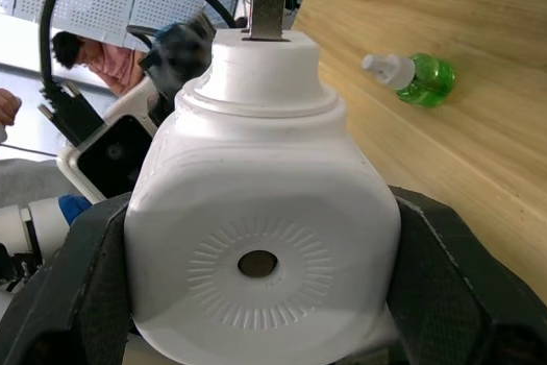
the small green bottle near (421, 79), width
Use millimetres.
38 mm.
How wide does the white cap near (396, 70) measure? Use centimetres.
2.4 cm.
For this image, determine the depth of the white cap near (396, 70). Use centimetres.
33.8 cm.
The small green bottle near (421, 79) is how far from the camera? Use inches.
13.6 in.
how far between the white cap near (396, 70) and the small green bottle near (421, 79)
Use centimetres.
2.7 cm.
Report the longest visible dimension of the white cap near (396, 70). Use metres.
0.044 m.
